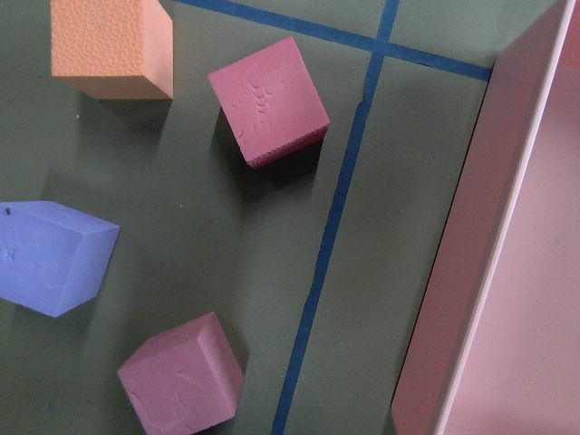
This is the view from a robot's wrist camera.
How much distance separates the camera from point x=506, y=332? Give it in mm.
331
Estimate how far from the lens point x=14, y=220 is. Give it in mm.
272
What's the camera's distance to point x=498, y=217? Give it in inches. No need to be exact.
9
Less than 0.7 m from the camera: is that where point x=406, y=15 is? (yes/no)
yes
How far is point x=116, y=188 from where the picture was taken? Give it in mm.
329
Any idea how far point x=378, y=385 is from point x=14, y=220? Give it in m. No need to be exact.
0.29
